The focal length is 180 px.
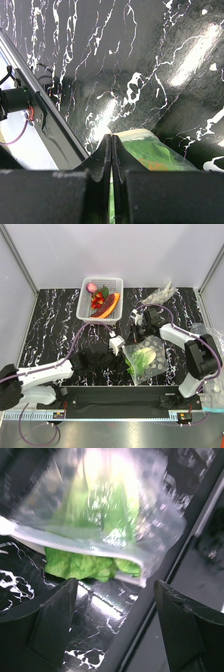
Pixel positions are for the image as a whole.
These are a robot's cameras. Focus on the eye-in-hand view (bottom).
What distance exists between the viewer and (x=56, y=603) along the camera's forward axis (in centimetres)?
9.9

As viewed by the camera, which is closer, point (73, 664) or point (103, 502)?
point (103, 502)

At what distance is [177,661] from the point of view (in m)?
0.09

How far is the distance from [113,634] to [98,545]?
0.15m

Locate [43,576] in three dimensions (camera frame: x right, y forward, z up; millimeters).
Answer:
(-96, 259, -24)

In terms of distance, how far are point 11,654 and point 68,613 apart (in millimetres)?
64

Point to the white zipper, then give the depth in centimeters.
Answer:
(62,546), 17.5 centimeters

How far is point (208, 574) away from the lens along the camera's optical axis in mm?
342

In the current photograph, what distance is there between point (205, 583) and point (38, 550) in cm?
29.7

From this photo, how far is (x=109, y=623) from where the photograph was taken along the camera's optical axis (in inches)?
10.77

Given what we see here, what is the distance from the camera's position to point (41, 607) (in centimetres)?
8.6

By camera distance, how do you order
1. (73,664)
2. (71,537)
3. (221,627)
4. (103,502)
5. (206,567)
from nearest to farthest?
(221,627)
(71,537)
(103,502)
(73,664)
(206,567)

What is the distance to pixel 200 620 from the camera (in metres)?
0.07

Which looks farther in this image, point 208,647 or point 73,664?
point 73,664

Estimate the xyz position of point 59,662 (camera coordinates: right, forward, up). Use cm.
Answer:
(-3.1, 10.7, -6.1)

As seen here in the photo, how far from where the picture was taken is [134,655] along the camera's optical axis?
27.4cm

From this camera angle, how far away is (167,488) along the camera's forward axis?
13.96 inches

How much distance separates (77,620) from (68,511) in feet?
0.50
